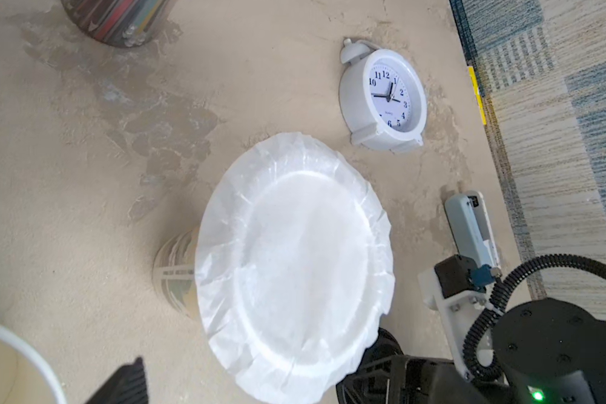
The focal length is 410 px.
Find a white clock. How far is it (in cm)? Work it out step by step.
Pixel: (384, 97)
Endpoints: (381, 149), (385, 49)
Size in pixels = √((385 − 381)² + (149 − 49)²) = 100 px
Actual size ≈ 10.9 cm
Distance = focal length × actual size / size in pixels = 410 × 10.9 / 100 = 44.7 cm
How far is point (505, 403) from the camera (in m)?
0.260
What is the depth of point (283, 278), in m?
0.184
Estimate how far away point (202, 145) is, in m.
0.361
